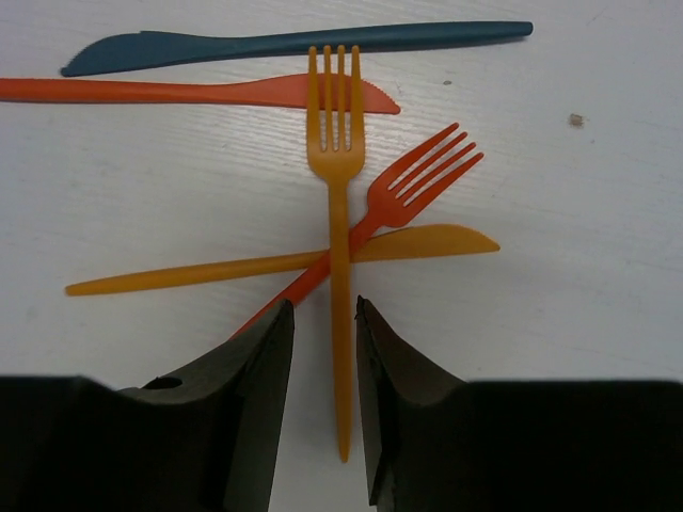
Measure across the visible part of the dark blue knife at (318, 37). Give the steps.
Actual size ~ 18.3 cm
Endpoints: (74, 56), (528, 21)
Size in pixels = sqrt((528 - 74)**2 + (56 - 21)**2) = 455 px
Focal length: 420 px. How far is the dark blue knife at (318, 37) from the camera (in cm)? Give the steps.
Distance = focal length * actual size / size in pixels = 420 * 18.3 / 455 = 16.9 cm
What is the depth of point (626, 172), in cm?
17.4
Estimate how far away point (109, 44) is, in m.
0.166
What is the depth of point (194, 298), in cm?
18.5
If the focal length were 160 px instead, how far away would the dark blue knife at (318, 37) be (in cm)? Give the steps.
Distance = focal length * actual size / size in pixels = 160 * 18.3 / 455 = 6.4 cm
